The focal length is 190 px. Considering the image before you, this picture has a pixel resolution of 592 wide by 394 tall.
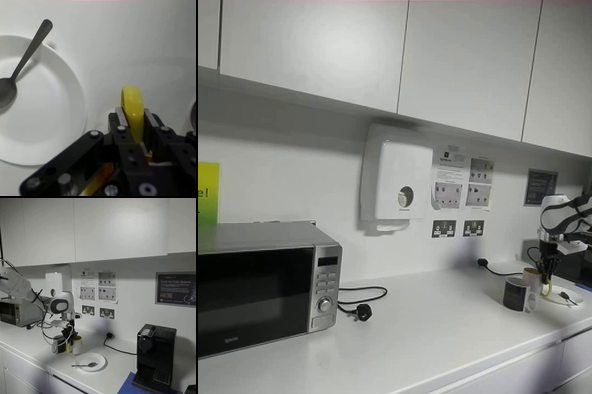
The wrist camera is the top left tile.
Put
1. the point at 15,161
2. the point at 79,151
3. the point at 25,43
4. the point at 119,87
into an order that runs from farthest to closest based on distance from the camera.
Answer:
the point at 15,161 → the point at 119,87 → the point at 25,43 → the point at 79,151

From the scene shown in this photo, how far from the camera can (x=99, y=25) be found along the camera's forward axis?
0.226 m

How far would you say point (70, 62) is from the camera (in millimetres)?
243

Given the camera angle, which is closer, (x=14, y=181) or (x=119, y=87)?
(x=119, y=87)

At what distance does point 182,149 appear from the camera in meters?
0.099

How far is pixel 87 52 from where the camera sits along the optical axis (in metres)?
0.237

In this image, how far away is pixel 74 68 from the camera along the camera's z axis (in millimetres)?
245

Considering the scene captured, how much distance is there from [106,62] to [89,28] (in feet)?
0.152

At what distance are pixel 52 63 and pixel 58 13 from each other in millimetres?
60

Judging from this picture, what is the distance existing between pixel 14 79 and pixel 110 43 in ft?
0.439

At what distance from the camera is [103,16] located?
223 millimetres

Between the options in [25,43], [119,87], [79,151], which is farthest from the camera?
[119,87]

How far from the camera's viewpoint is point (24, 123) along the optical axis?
27.2 centimetres

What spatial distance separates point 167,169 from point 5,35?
220mm

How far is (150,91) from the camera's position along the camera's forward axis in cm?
24.9

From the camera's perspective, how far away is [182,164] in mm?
87

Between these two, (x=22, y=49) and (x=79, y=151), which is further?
(x=22, y=49)

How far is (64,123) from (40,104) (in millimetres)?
44

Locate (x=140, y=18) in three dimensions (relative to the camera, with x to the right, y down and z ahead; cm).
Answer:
(5.1, -9.4, 22.1)

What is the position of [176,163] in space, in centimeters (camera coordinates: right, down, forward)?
(3.9, 3.2, 9.2)

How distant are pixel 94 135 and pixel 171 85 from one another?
165 millimetres

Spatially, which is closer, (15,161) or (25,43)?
(25,43)

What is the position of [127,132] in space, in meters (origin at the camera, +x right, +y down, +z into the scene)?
(0.019, 0.023, 0.124)
